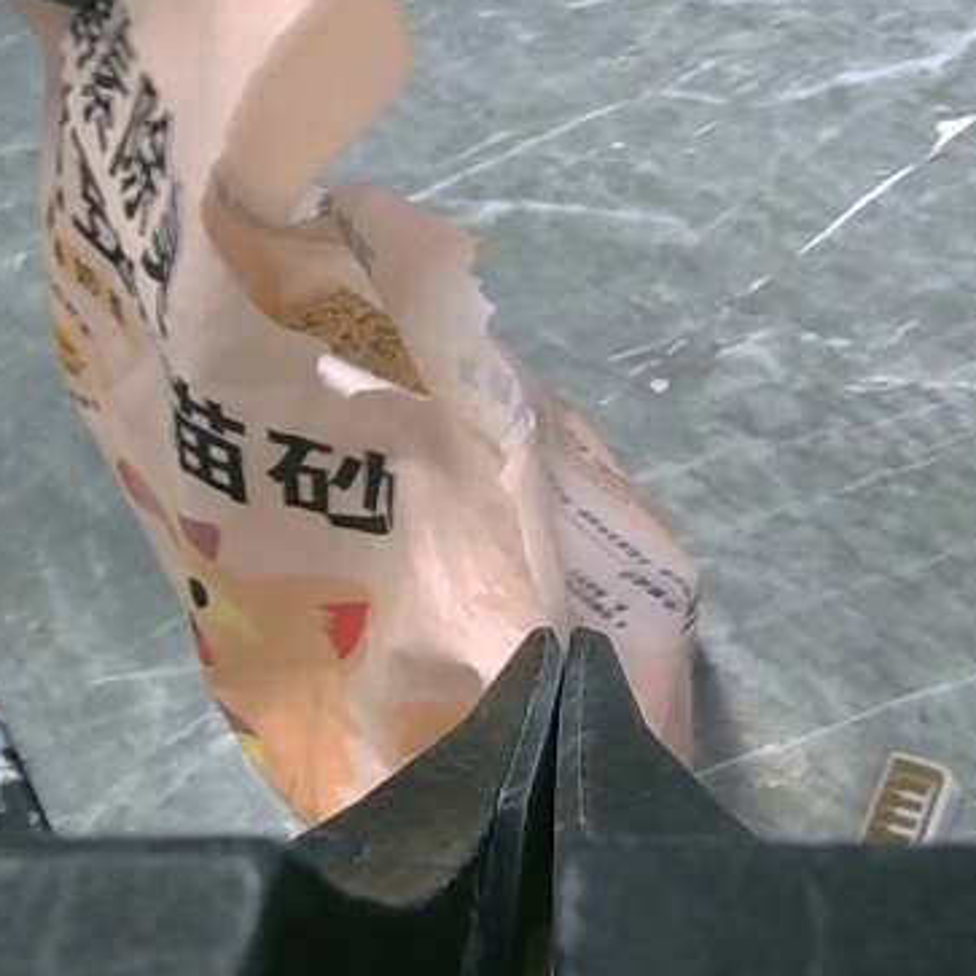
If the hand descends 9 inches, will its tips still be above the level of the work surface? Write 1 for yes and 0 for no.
0.

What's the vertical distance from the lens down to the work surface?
About 12.2 inches.

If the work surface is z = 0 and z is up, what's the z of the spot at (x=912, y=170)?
About 0.0 inches.

